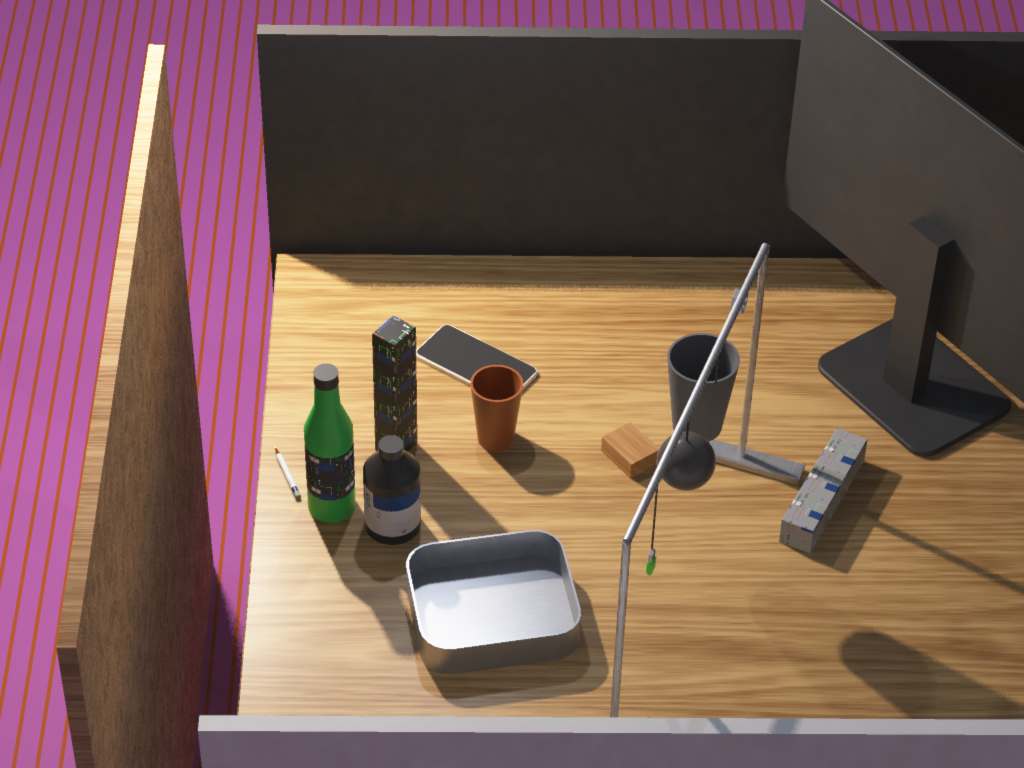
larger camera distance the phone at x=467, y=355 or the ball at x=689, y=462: The phone.
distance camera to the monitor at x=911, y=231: 3.2 m.
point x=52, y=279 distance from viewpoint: 4.5 m.
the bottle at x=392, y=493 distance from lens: 3.1 m.
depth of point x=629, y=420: 3.3 m.
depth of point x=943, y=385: 3.4 m.
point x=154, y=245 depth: 3.2 m.
